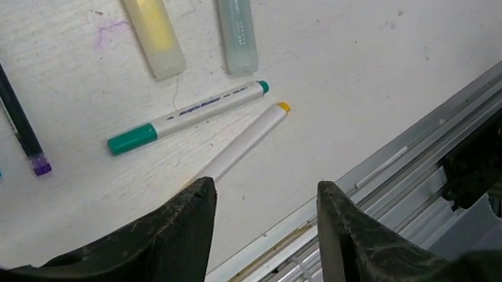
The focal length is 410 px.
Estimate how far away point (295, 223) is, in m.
0.349
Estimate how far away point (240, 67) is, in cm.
29.9
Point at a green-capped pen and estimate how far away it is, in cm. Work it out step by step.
Position in the image: (186, 118)
Edges: (108, 149), (267, 84)
Apparent span = sqrt((267 - 108)**2 + (149 - 84)**2) = 172 px
Real span ~ 12.2 cm
Distance = focal length * real span / apparent span = 410 * 12.2 / 172 = 29.1 cm
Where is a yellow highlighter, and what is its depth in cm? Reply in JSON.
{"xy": [144, 7], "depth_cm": 25.8}
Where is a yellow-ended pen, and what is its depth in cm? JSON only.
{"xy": [246, 141], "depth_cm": 31.0}
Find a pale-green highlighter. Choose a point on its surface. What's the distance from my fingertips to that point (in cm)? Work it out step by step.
Where the fingertips would meet: pixel (264, 189), depth ~ 14.9 cm
Pale-green highlighter: pixel (233, 7), depth ~ 28.8 cm
Ahead = object depth - fingertip depth = 28.8 - 14.9 = 13.9 cm
Right of the fingertips ~ -2.7 cm
Down from the fingertips ~ -11.4 cm
Total distance = sqrt(ahead**2 + right**2 + down**2) = sqrt(13.9**2 + (-2.7)**2 + (-11.4)**2) = 18.2 cm
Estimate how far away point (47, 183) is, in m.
0.252
